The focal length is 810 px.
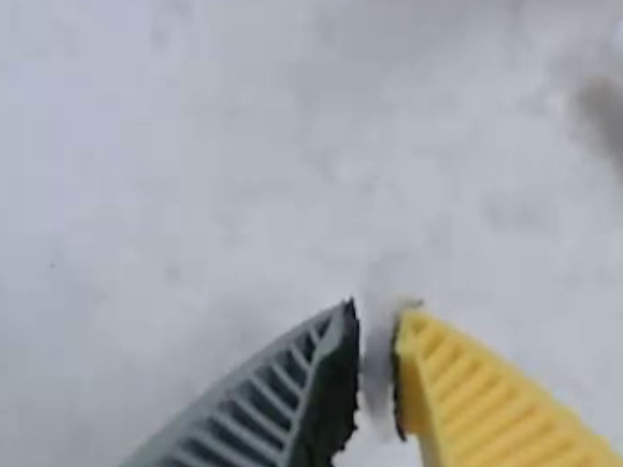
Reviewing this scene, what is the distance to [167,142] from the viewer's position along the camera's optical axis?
224 mm

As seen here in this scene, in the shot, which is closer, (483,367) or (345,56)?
(483,367)

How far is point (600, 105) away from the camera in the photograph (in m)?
0.188

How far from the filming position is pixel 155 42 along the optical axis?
9.58 inches

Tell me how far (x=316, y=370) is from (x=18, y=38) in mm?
190

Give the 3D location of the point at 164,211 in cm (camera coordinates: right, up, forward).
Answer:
(-3.8, 0.6, 21.6)

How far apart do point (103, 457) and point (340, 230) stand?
0.244 feet

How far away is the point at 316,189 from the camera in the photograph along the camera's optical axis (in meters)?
0.200

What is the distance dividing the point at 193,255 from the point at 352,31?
0.242ft

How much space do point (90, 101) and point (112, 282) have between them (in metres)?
0.059

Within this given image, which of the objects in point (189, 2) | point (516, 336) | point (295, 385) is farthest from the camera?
point (189, 2)

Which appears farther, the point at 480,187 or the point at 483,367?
the point at 480,187

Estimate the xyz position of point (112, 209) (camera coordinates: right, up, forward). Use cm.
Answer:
(-5.2, 0.7, 22.4)

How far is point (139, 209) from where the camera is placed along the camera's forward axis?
22.0cm

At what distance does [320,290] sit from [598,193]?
0.068 m

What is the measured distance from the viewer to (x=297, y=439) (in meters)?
0.104

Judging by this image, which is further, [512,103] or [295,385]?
[512,103]

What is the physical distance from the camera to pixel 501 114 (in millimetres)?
194

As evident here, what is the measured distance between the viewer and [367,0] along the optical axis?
223 mm

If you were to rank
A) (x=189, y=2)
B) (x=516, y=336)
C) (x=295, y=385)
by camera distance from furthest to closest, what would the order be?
(x=189, y=2)
(x=516, y=336)
(x=295, y=385)

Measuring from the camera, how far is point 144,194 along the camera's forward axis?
0.221m

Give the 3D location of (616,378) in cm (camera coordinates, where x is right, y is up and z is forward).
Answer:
(6.3, -3.0, 16.4)

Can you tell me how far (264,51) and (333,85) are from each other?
27mm
